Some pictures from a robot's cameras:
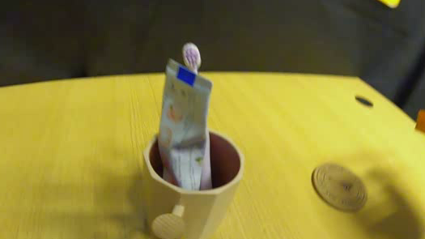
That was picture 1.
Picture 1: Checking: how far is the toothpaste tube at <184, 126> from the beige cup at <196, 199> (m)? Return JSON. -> {"result_m": 0.056}
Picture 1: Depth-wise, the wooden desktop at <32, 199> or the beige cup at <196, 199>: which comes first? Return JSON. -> {"result": "beige cup"}
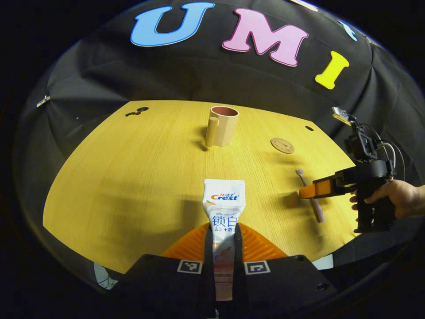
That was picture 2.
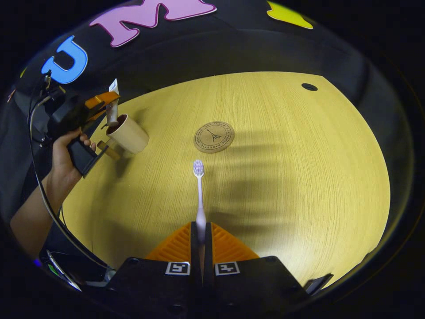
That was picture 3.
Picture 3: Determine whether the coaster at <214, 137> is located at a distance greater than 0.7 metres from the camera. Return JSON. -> {"result": false}
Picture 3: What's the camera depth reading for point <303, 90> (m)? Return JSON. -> {"result_m": 0.332}
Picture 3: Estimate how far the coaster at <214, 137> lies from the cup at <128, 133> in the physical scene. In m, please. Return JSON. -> {"result_m": 0.209}
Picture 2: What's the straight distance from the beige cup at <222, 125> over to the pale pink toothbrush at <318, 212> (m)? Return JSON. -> {"result_m": 0.341}
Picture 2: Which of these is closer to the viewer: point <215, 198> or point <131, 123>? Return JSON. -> {"result": "point <215, 198>"}
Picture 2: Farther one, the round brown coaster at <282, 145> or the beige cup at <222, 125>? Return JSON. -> {"result": "round brown coaster"}
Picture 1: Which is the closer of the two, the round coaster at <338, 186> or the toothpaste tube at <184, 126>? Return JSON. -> {"result": "toothpaste tube"}
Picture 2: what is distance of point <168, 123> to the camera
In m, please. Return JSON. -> {"result_m": 0.457}
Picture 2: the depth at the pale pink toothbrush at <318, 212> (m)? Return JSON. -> {"result_m": 0.246}
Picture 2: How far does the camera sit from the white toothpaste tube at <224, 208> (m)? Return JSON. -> {"result_m": 0.133}
